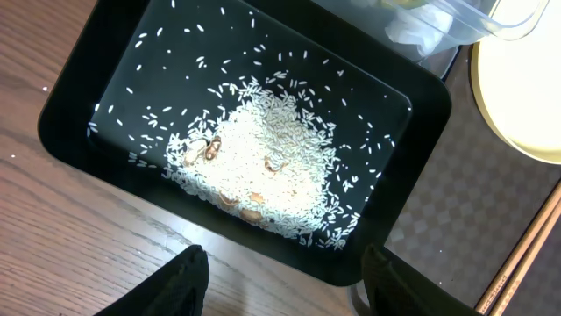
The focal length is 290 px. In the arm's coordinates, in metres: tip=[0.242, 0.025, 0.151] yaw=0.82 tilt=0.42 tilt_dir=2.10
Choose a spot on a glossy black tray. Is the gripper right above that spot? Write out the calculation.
Glossy black tray: pixel (104, 79)
Where the gripper would land: (258, 187)
Error right in the image ≈ -0.126 m
Error up in the image ≈ 0.088 m
Image right, in the arm's axes = (cos(yaw), sin(yaw)) = (cos(0.82), sin(0.82)) = (0.682, 0.731)
Image up, in the arm's axes = (-sin(yaw), cos(yaw)) = (-0.731, 0.682)
Move = error right * image right + error up * image up = -0.126 * (0.682, 0.731) + 0.088 * (-0.731, 0.682) = (-0.150, -0.032) m
Goal = tip + move = (0.242, 0.025) + (-0.150, -0.032) = (0.092, -0.007) m
Distance to move = sqrt((-0.150)^2 + (-0.032)^2) = 0.153 m
Lined up (within 0.02 m)? 0.153 >= 0.02, so no
